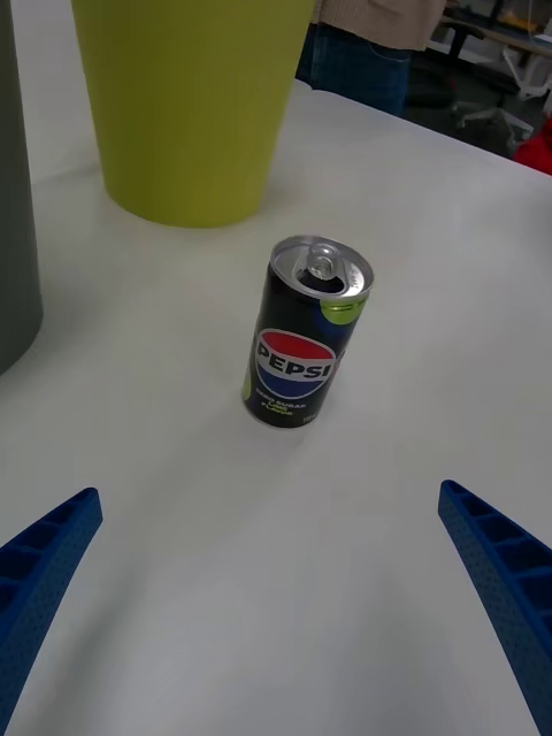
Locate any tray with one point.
not in frame

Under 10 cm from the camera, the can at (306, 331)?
no

